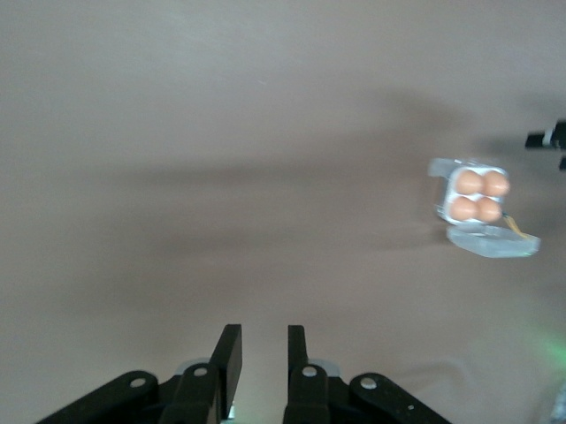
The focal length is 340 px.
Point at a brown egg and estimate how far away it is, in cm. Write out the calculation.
Pixel: (496, 185)
Endpoints: (495, 195), (496, 171)
Apparent size = √((496 - 495)² + (195 - 171)²) = 24 px
Real size ≈ 3.9 cm
Distance from the camera = focal length · real size / apparent size = 340 · 3.9 / 24 = 55.2 cm
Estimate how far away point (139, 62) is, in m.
0.439
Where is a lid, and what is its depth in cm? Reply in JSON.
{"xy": [486, 240], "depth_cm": 49.1}
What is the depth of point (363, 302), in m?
0.636
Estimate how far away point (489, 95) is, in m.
0.555
